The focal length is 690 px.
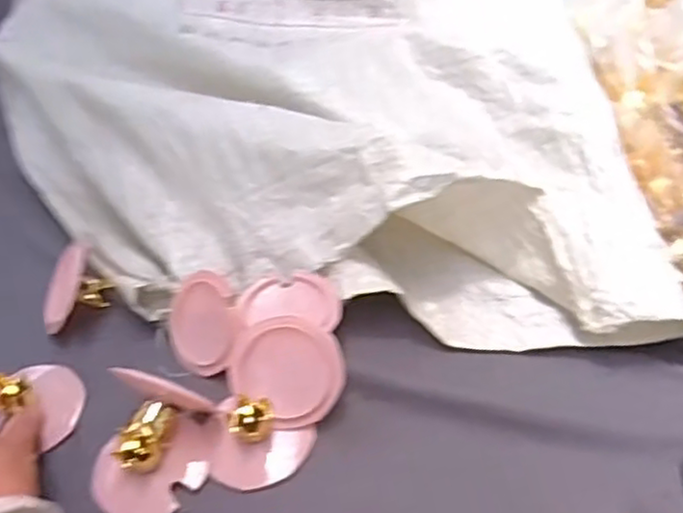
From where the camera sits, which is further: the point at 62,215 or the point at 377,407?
the point at 62,215

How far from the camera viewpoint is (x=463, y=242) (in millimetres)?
558

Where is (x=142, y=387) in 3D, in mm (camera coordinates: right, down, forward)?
(-129, 86, 457)

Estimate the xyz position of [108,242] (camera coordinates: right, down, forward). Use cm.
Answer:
(-18.9, -1.0, 58.5)

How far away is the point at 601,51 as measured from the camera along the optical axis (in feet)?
1.967

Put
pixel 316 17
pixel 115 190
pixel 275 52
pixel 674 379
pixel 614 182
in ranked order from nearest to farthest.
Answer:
1. pixel 674 379
2. pixel 614 182
3. pixel 115 190
4. pixel 275 52
5. pixel 316 17

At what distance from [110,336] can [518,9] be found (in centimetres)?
52.4

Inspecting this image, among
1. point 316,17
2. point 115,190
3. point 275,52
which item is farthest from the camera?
point 316,17

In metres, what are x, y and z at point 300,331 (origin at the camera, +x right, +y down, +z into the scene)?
(-0.027, 0.051, 0.467)

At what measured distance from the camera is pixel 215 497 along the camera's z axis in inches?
17.46

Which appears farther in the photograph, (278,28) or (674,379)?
(278,28)

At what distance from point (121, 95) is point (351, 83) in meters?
0.199

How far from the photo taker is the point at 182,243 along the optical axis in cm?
56.8

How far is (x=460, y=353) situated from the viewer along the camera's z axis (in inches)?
19.63

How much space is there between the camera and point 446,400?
483mm

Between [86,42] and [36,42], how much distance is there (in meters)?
0.048

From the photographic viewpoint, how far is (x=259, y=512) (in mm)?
443

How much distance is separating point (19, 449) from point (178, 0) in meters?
0.485

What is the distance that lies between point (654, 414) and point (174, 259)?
378 mm

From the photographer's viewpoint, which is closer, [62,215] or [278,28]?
[62,215]

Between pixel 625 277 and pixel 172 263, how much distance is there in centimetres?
35.0

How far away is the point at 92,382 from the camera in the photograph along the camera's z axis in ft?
1.724

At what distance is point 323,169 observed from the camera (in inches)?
21.29
